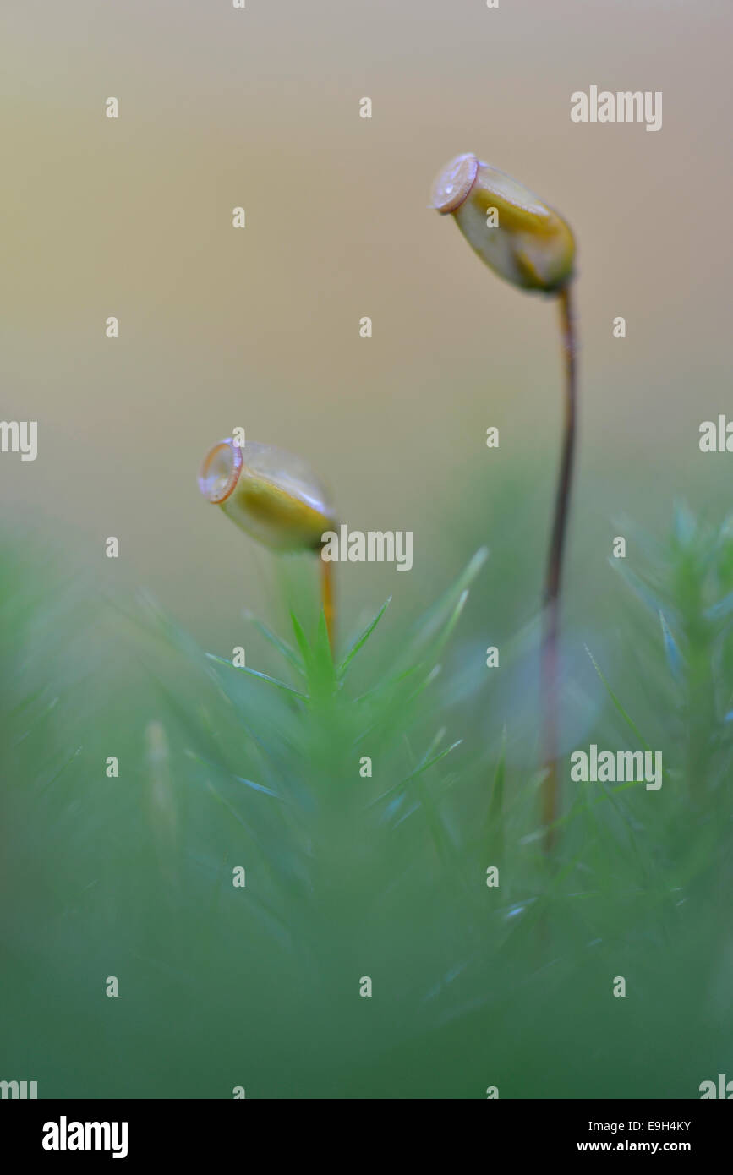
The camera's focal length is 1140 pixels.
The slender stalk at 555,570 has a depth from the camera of 4 centimetres.
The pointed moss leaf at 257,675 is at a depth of 3 centimetres.
